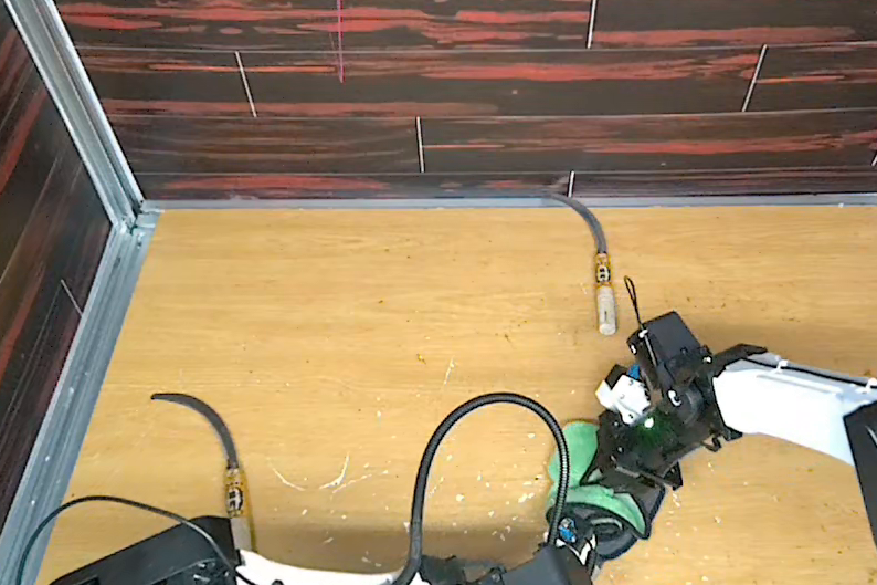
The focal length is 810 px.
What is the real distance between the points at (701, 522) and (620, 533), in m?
0.106
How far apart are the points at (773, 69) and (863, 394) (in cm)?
62.0
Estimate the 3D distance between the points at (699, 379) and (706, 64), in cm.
50.6
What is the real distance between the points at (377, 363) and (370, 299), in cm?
10.8
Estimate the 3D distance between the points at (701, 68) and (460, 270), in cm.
42.5
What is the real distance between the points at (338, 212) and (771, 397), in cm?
75.7
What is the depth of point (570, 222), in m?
1.213
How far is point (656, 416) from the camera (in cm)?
82.7
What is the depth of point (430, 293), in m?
1.137
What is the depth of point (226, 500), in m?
0.918
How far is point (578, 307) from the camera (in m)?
1.112
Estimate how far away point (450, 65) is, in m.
1.053
